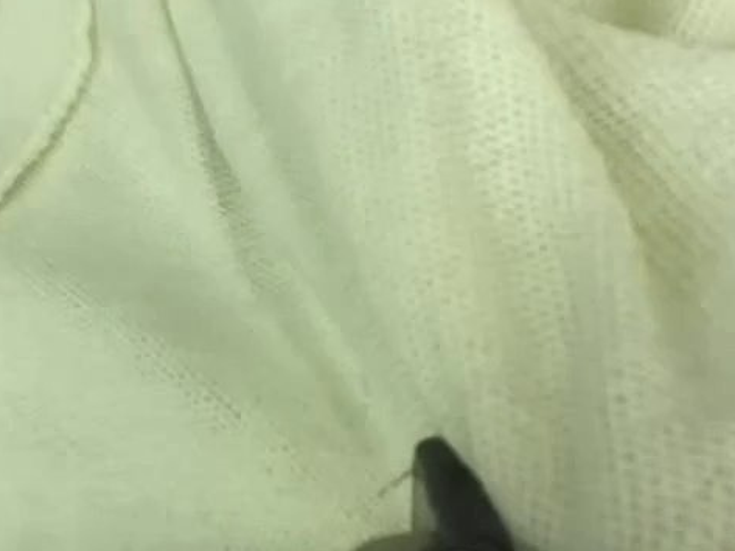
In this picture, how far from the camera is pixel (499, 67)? approximately 171 millimeters
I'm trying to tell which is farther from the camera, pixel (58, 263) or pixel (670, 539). pixel (58, 263)
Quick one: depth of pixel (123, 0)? approximately 208 millimeters
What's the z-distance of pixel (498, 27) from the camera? approximately 173 millimeters
